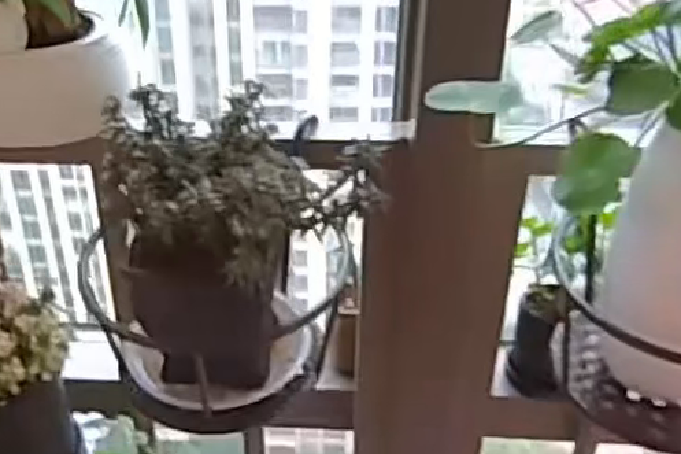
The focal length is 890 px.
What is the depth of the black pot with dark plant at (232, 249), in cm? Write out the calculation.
Endpoints: (253, 82), (253, 391)
Actual span ≈ 24.0 cm
Span in the image = 391 - 82 = 309 px
Distance from the camera = focal length × actual span / span in the image = 890 × 24.0 / 309 = 69.1 cm
